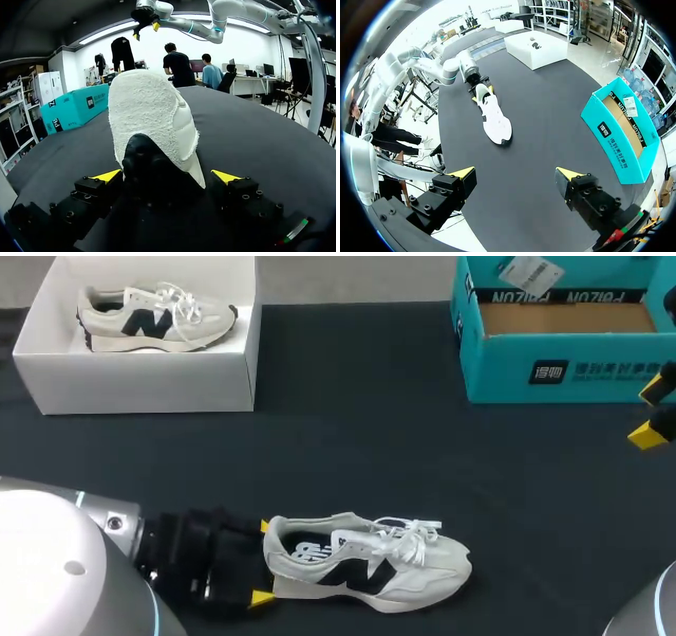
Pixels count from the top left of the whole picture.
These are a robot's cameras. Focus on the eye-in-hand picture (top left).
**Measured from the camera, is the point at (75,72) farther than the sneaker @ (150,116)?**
Yes.

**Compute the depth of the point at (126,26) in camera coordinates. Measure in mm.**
About 2271 mm.

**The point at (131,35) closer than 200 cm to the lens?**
No.

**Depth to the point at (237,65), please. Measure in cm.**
About 292.7 cm.

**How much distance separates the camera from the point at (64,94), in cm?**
About 35.7 cm.

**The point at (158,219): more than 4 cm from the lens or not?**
Yes.

